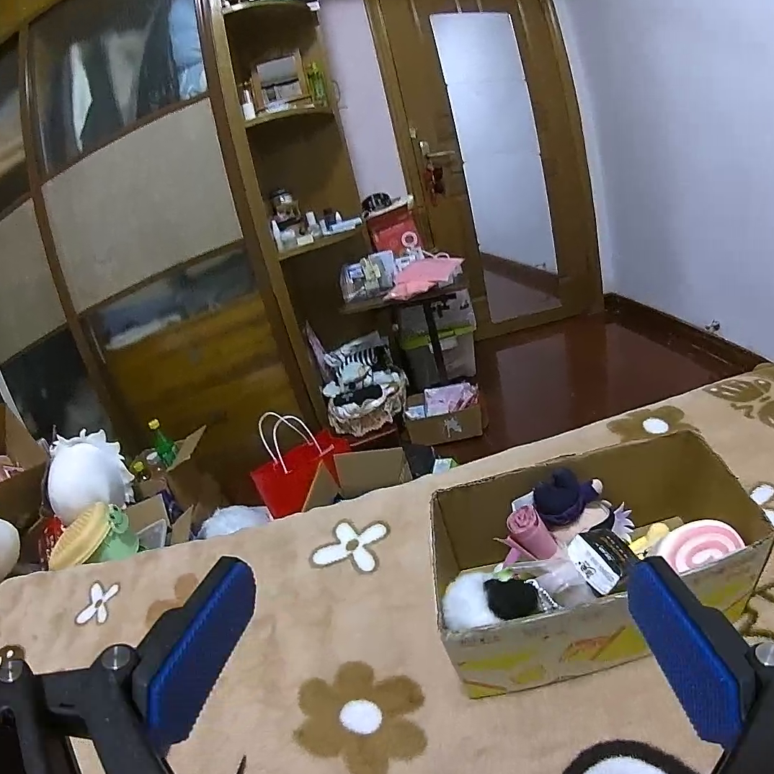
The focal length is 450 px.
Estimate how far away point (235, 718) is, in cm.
30.9
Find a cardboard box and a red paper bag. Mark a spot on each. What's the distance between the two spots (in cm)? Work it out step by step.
Cardboard box: at (366, 470), depth ≈ 98.2 cm
Red paper bag: at (286, 477), depth ≈ 93.0 cm
Gap in the image plane ≈ 17.2 cm
Depth gap = 98.2 - 93.0 = 5.2 cm
Total distance = sqrt(gap in the image plane^2 + depth gap^2) = sqrt(17.2^2 + 5.2^2) = 18.0 cm
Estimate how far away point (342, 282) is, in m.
1.338
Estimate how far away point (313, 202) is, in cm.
134.6
